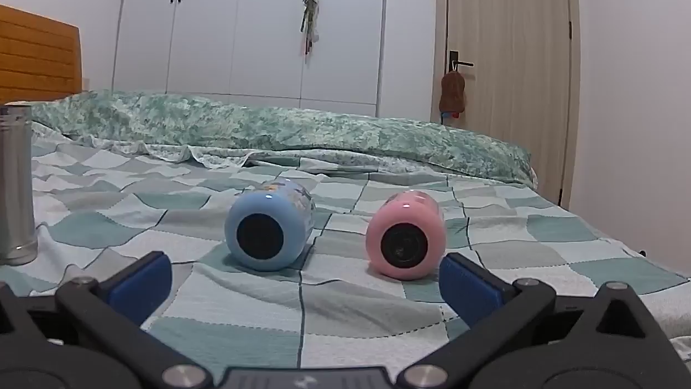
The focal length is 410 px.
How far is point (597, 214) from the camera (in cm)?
186.3
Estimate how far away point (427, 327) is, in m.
0.262
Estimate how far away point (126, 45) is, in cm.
255.1
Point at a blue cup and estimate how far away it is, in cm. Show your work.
Position in the image: (267, 223)
Edge pixels: (231, 207), (306, 239)
Size in pixels = √((306 - 231)² + (239 - 207)²) = 82 px
Physical size ≈ 8.0 cm
Depth = focal length × physical size / size in pixels = 410 × 8.0 / 82 = 40.0 cm
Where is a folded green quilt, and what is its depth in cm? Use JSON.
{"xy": [284, 129], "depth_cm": 118.6}
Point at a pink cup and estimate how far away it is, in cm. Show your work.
Position in the image: (406, 234)
Edge pixels: (366, 235), (445, 235)
Size in pixels = 445 - 366 = 79 px
Physical size ≈ 8.0 cm
Depth = focal length × physical size / size in pixels = 410 × 8.0 / 79 = 41.5 cm
